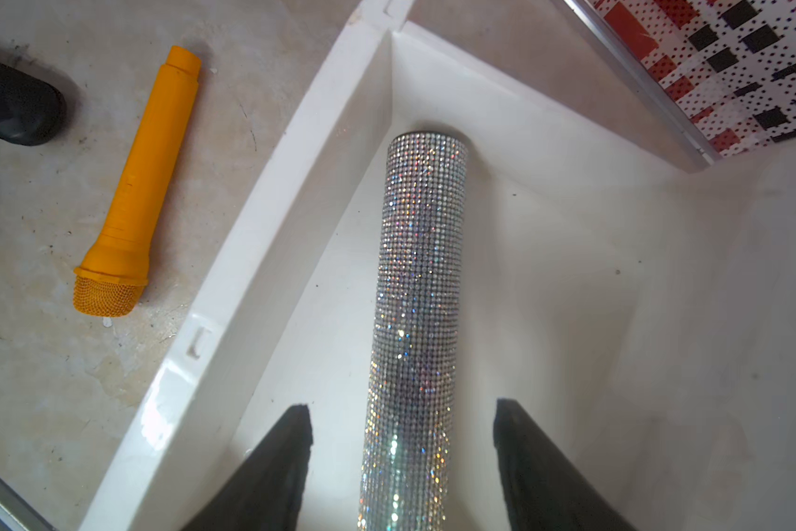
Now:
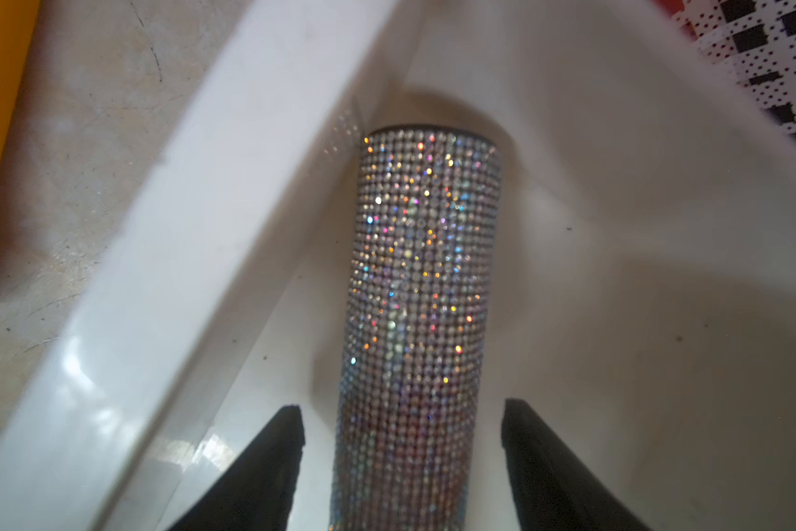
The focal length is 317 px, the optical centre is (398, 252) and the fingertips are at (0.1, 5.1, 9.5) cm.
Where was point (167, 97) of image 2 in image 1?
[259, 160]
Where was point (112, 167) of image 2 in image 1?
[223, 210]
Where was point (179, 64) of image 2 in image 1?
[267, 138]
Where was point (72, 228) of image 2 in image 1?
[196, 253]
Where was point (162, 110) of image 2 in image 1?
[255, 168]
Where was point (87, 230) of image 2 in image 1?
[204, 253]
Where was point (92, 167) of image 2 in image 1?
[210, 210]
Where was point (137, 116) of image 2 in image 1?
[240, 174]
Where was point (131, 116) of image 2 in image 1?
[236, 174]
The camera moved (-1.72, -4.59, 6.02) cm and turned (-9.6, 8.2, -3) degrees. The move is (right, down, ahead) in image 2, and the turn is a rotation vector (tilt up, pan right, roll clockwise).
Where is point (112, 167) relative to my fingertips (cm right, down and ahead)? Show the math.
Match in image 1: (223, 210)
Lens distortion: small
Corrected for the turn = (223, 210) rotated by (9.6, -8.2, 3) degrees = (153, 135)
Disparity in x = 153 - 112 = 41 px
Pixels from centre = 153 - 398 = -245 px
Depth = (focal length · move right - pixels from centre · move ahead) / disparity = (317 · (-1.72) - (-245) · 6.02) / 41 = (-545.24 - (-1474.9)) / 41 = 929.66 / 41 = 22.7 cm
Right of the camera ≈ -20.6 cm
Down from the camera ≈ -5.6 cm
From the fingertips = (right, down, depth) - fingertips = (-20.6, -5.6, 22.7) - (0.1, 5.1, 9.5) = (-20.7, -10.7, 13.2) cm
Would closing now pinch that exact spot? no
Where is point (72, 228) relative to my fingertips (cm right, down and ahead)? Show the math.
Match in image 1: (196, 253)
Lens distortion: small
Corrected for the turn = (196, 253) rotated by (9.6, -8.2, 3) degrees = (122, 183)
Disparity in x = 122 - 72 = 50 px
Pixels from centre = 122 - 398 = -276 px
Depth = (focal length · move right - pixels from centre · move ahead) / disparity = (317 · (-1.72) - (-276) · 6.02) / 50 = (-545.24 - (-1661.52)) / 50 = 1116.28 / 50 = 22.3 cm
Right of the camera ≈ -23.1 cm
Down from the camera ≈ -1.6 cm
From the fingertips = (right, down, depth) - fingertips = (-23.1, -1.6, 22.3) - (0.1, 5.1, 9.5) = (-23.2, -6.7, 12.8) cm
Would closing now pinch that exact spot? no
